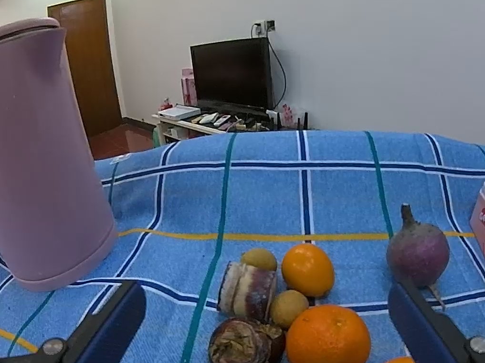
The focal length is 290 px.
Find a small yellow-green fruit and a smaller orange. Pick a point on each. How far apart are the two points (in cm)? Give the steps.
Small yellow-green fruit: pixel (259, 258), depth ≈ 21.0 cm
Smaller orange: pixel (307, 267), depth ≈ 19.7 cm
Difference in the image plane ≈ 3.3 cm
Depth difference = 21.0 - 19.7 = 1.3 cm
Total distance = √(difference in the image plane² + depth difference²) = √(3.3² + 1.3²) = 3.5 cm
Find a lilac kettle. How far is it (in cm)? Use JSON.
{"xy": [29, 161], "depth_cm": 17.2}
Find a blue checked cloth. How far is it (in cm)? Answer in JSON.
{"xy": [196, 202], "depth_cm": 29.0}
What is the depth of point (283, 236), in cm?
26.0
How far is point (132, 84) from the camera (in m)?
3.360
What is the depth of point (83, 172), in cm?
22.9
